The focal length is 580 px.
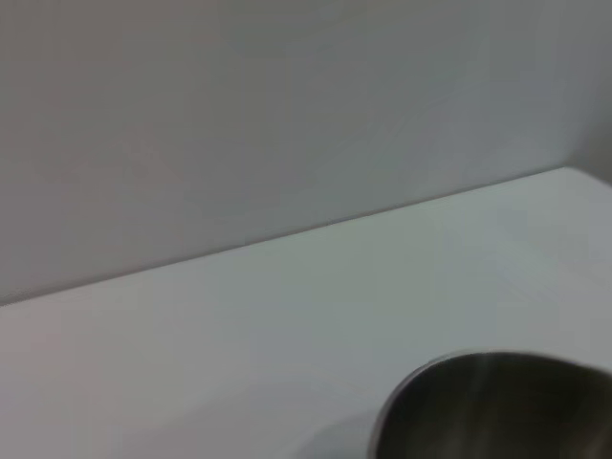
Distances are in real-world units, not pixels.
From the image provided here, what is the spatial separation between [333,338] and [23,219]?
0.763 ft

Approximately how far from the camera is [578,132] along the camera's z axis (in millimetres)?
824

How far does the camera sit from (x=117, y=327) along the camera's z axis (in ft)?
1.345

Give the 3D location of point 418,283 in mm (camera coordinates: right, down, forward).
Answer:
(107, 47, 525)

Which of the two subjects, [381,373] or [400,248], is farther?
[400,248]

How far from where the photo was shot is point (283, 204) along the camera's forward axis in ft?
1.720

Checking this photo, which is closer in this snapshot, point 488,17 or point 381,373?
point 381,373

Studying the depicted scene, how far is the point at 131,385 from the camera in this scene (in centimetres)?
36.8

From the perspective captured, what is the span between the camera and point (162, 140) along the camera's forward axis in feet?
1.354

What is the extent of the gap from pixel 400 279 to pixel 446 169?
19.5 cm

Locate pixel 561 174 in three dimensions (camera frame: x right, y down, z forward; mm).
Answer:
(367, -80, 823)

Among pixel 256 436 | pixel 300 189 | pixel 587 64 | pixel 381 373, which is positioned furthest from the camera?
pixel 587 64

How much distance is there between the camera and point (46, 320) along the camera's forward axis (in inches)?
16.11

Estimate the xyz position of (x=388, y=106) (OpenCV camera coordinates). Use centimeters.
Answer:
(8.2, -11.5, 53.7)

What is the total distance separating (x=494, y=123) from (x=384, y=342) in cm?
34.3

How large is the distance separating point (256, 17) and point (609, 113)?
0.658m

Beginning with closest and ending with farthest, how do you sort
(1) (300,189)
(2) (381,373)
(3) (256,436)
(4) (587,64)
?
(3) (256,436) < (2) (381,373) < (1) (300,189) < (4) (587,64)

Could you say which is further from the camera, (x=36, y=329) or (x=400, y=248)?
(x=400, y=248)

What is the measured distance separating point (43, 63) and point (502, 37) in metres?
0.437

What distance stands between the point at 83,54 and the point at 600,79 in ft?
2.220

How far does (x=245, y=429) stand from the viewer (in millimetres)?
357

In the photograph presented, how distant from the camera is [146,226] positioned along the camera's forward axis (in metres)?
0.445

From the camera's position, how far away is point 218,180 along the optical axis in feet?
1.510
